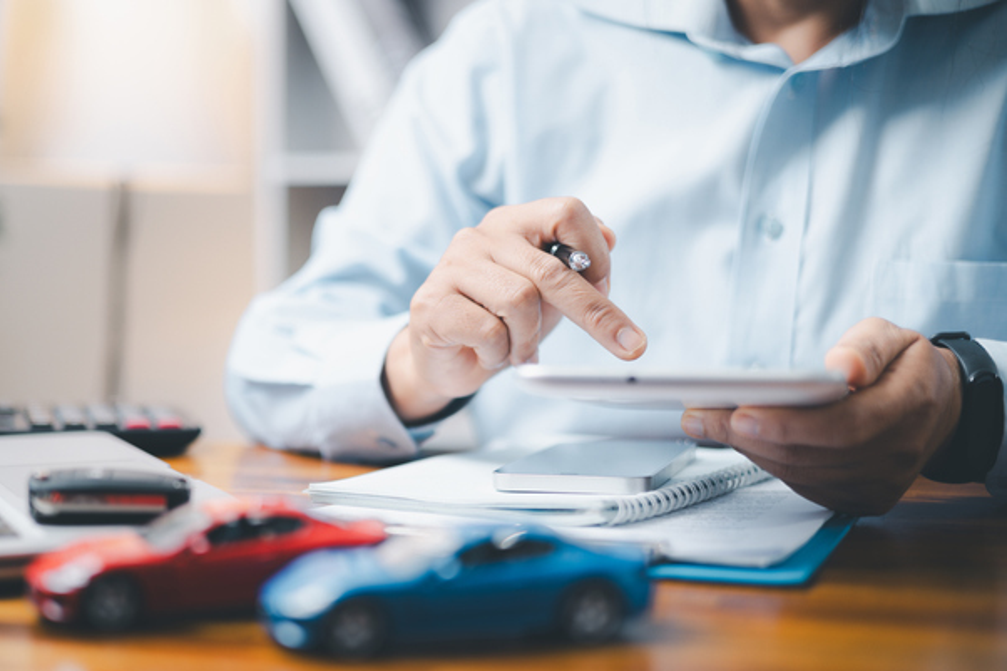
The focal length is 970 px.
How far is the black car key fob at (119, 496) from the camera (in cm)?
44.2
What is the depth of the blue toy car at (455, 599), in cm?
34.8
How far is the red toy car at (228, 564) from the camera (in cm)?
37.5
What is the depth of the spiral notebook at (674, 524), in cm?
54.4
